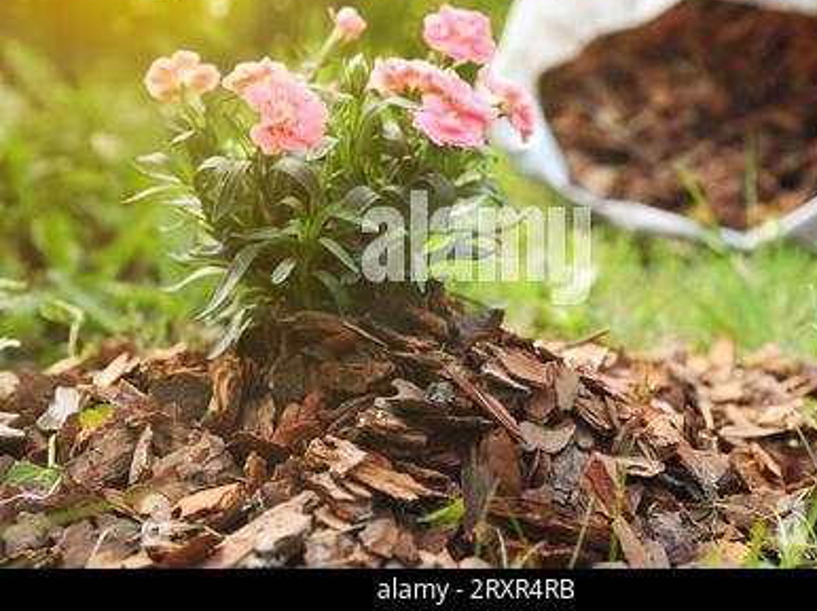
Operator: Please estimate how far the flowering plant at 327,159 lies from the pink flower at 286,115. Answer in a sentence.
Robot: It comes to 4.9 cm.
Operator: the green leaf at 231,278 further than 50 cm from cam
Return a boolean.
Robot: true
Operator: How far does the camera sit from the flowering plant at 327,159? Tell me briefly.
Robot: Estimated at 95.0 cm.
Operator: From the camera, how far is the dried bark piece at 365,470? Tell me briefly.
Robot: 88.1 cm, roughly.
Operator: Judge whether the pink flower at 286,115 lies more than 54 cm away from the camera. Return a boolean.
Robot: true
